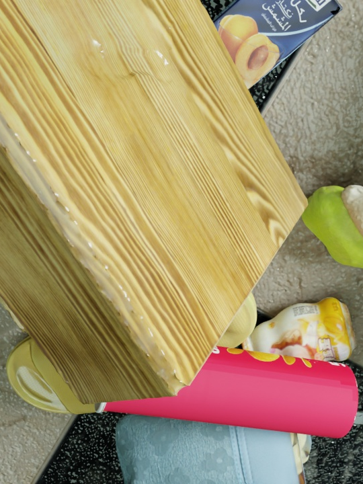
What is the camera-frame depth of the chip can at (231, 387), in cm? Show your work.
Opposite edges: (105, 403), (349, 431)
True span across the line of sight ≈ 21.4 cm
Apparent span = sqrt((349 - 105)^2 + (431 - 403)^2) = 246 px
Focal length ≈ 620 px
Distance from the camera = focal length * true span / apparent span = 620 * 21.4 / 246 = 53.9 cm
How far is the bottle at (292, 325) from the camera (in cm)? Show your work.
Opposite edges: (253, 329), (355, 343)
True span across the line of sight ≈ 10.1 cm
Apparent span = sqrt((355 - 253)^2 + (343 - 329)^2) = 103 px
Distance from the camera = focal length * true span / apparent span = 620 * 10.1 / 103 = 60.8 cm
